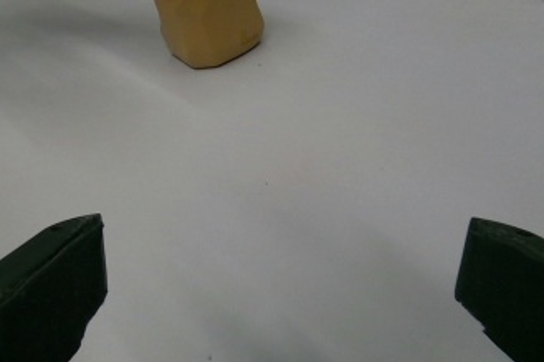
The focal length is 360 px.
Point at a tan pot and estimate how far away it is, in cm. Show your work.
Pixel: (212, 28)
Opposite edges: (162, 33), (262, 33)
Span in pixels = 262 - 162 = 100 px
Actual span ~ 8.0 cm
Depth = focal length * actual span / span in pixels = 360 * 8.0 / 100 = 28.8 cm
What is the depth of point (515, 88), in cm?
22.1
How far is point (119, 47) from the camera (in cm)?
34.1
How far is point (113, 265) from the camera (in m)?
0.185
